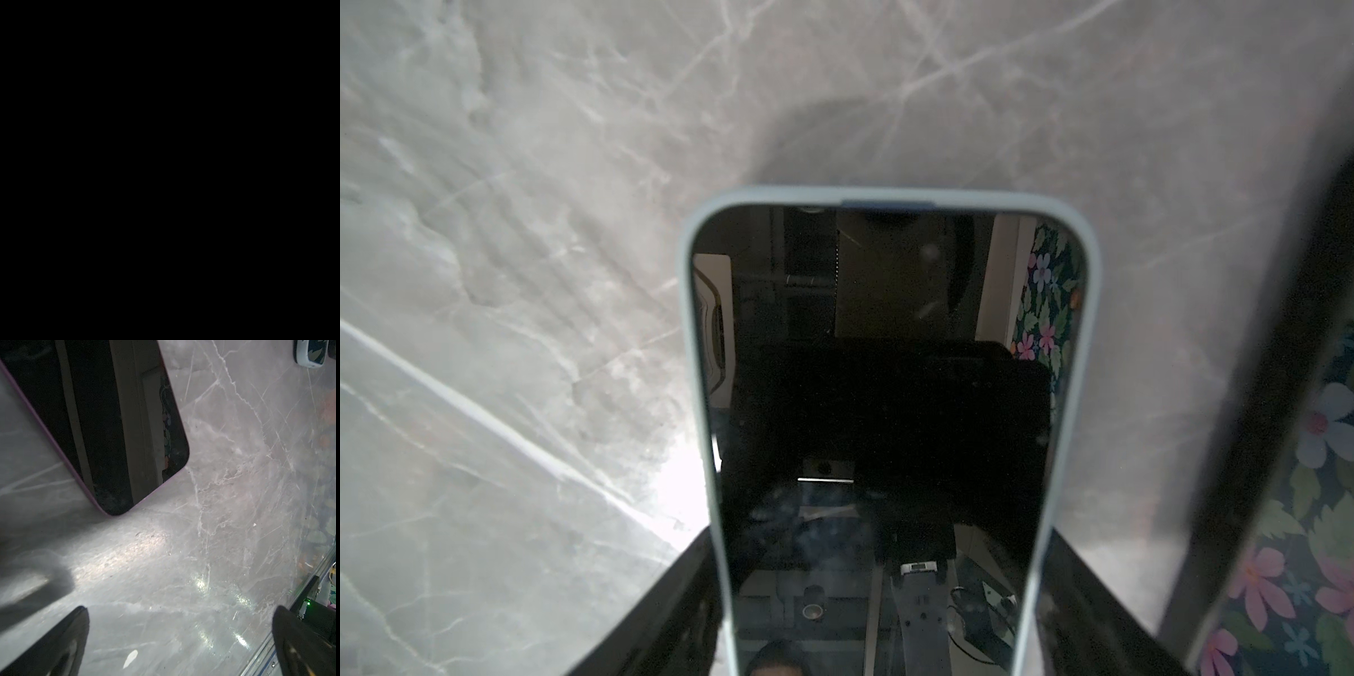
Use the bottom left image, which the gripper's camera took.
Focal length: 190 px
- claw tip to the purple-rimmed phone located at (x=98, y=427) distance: 9.9 centimetres.
